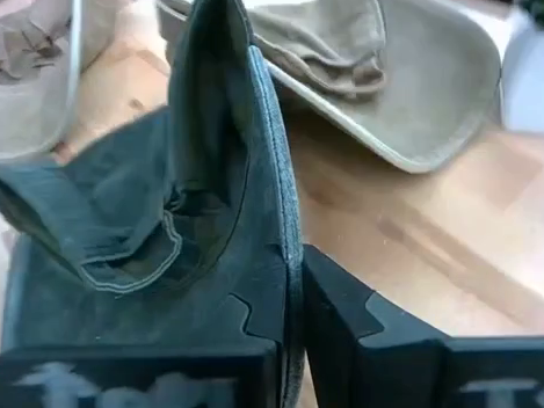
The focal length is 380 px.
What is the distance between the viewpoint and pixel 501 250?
0.632ft

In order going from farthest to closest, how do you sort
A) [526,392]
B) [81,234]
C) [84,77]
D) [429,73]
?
[84,77], [429,73], [81,234], [526,392]

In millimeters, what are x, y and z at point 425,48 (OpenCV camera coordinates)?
(108, -110, 266)

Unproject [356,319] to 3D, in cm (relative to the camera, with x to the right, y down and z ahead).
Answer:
(1.4, 2.0, 6.5)

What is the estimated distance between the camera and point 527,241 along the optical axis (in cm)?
19.4

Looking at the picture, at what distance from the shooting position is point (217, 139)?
16.3 cm

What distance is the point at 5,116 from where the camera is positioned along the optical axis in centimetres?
30.0

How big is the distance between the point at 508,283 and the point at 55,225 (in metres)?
0.24

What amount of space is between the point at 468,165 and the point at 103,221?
0.728 ft

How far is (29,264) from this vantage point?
0.714 ft

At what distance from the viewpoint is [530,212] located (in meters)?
0.20

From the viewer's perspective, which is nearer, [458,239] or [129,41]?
[458,239]

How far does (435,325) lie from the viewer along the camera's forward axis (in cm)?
17.6

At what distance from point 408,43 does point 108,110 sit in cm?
23.7

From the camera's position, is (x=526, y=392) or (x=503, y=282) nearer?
(x=526, y=392)

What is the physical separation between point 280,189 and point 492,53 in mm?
218

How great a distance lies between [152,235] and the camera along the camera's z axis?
0.694 ft

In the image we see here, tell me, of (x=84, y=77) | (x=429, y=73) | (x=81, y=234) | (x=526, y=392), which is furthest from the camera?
(x=84, y=77)

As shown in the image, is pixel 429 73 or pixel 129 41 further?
pixel 129 41

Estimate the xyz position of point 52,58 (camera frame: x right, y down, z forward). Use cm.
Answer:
(-20.9, -13.9, 35.0)

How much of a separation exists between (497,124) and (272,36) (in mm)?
175

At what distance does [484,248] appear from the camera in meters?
0.20

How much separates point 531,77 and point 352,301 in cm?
19.8
